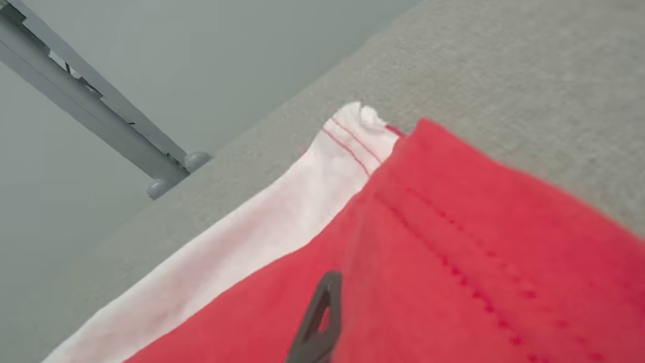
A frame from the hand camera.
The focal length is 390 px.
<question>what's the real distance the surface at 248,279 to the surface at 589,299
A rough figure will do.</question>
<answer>10 centimeters</answer>
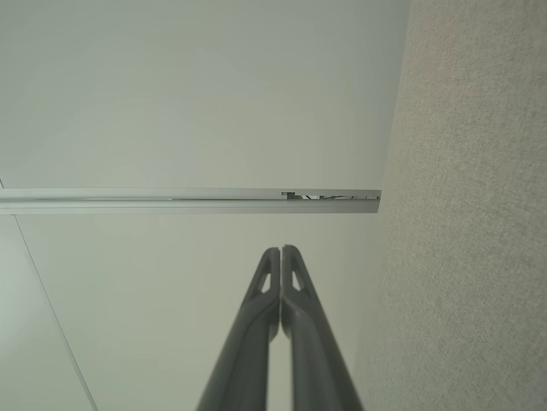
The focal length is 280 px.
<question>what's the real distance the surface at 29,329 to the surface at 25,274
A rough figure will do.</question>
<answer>24 centimeters</answer>
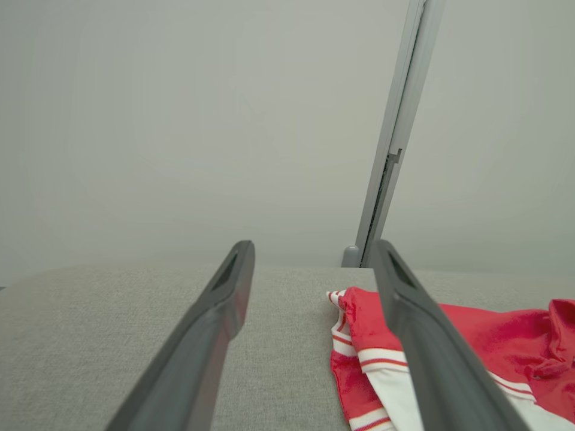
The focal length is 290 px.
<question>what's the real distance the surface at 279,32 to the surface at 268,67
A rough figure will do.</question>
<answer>6 centimeters</answer>
